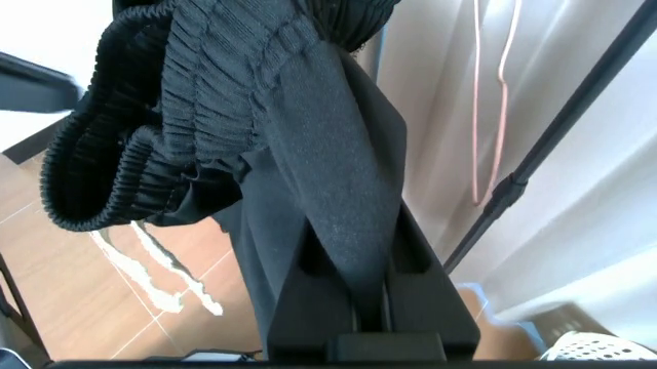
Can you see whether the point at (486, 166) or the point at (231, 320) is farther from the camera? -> The point at (231, 320)
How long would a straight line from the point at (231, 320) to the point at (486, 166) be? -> ~950 mm
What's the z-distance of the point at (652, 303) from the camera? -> ~682 mm
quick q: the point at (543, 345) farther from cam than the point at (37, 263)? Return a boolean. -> False
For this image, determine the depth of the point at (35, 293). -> ~1192 mm
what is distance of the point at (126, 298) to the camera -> ~1181 mm
